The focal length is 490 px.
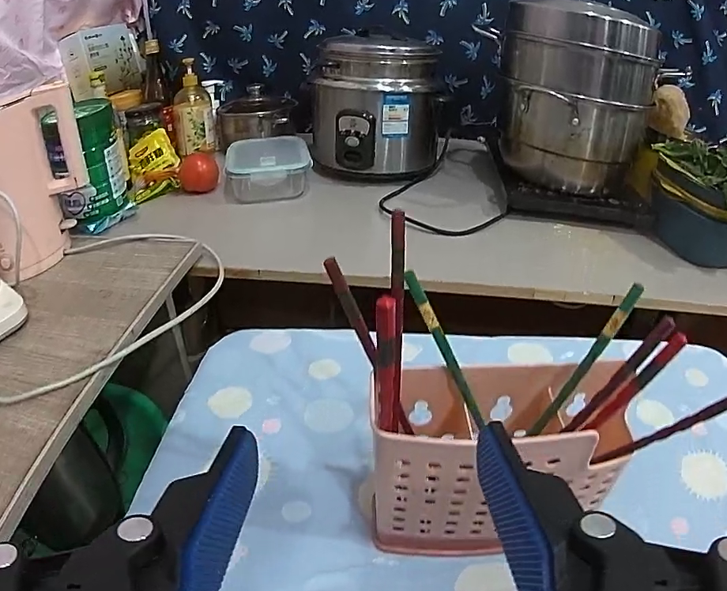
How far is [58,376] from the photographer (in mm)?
406

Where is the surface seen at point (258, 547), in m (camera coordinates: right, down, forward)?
(-0.085, 0.201, 0.345)

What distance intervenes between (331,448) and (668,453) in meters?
0.340

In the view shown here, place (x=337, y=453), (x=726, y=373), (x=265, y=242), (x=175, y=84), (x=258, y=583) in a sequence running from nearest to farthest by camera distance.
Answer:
1. (x=258, y=583)
2. (x=337, y=453)
3. (x=726, y=373)
4. (x=265, y=242)
5. (x=175, y=84)

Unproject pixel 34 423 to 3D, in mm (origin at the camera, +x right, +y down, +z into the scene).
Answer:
(-296, 113, 353)

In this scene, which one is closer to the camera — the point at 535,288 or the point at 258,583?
the point at 258,583

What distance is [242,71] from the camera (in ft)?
3.563

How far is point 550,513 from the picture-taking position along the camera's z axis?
77 millimetres

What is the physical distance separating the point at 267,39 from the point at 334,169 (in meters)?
0.440

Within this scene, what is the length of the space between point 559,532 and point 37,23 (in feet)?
3.445

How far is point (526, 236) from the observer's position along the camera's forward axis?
0.724 meters

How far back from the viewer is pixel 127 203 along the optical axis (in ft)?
2.501

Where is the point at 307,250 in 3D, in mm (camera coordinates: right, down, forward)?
(-78, -62, 674)

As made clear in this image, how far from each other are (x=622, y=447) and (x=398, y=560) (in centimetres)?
18.8

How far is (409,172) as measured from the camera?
2.880 ft

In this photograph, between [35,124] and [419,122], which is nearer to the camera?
[35,124]

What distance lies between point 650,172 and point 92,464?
101.7 centimetres

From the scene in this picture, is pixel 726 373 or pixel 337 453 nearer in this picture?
pixel 337 453

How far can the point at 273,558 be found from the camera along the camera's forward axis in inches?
13.26

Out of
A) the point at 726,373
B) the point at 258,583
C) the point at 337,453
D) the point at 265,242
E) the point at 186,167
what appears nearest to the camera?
the point at 258,583

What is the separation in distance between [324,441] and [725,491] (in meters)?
0.406

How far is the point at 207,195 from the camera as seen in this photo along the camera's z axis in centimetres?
84.4

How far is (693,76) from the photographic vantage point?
834 mm
